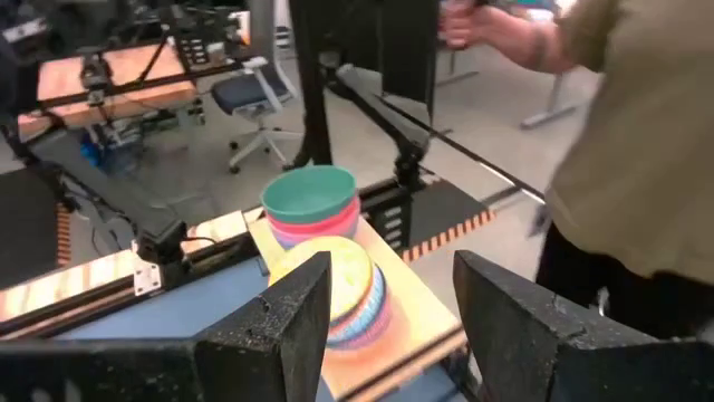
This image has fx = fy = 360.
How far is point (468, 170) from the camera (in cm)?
240.6
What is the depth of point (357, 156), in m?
2.610
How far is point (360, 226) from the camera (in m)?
0.662
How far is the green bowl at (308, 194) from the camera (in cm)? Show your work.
Physical size ~ 15.1 cm
Edges: (263, 206), (354, 183)
Size in the image = sqrt((354 - 263)**2 + (206 - 183)**2) = 94 px
Depth = focal length * physical size / size in the image = 360 * 15.1 / 94 = 57.8 cm
